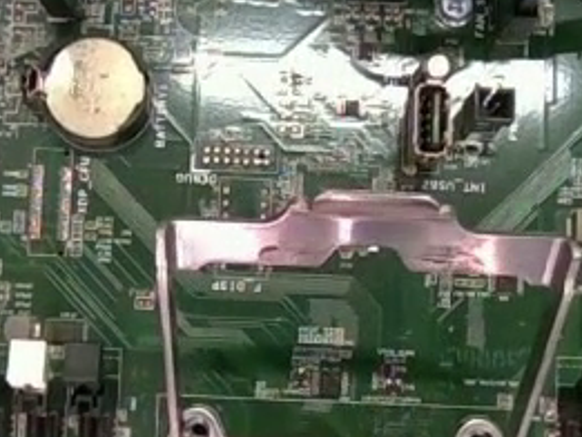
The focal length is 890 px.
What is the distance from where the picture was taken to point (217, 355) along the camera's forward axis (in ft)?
0.568

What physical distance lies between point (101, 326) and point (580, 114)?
0.105 meters

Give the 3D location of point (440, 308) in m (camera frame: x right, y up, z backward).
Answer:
(0.030, -0.018, -0.175)

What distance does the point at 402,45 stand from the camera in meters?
0.184

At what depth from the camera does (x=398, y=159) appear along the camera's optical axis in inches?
7.10

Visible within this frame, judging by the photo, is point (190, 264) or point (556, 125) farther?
point (556, 125)

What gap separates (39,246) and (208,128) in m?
0.041

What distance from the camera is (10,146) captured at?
0.179 metres

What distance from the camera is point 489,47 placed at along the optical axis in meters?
0.185

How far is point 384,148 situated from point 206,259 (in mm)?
63

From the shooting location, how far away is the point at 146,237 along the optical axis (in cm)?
17.5

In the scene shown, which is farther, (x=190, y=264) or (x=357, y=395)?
(x=357, y=395)

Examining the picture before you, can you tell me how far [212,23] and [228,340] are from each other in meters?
0.064

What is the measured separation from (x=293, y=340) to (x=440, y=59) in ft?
0.199

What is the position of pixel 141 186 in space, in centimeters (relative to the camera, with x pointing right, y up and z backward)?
(-3.0, 0.6, -17.8)

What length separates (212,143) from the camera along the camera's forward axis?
0.591 ft

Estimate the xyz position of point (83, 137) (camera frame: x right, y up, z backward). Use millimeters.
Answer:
(-40, 15, -174)

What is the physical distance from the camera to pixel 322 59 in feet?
0.602

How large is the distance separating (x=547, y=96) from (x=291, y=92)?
0.052 meters

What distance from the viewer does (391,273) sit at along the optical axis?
176mm
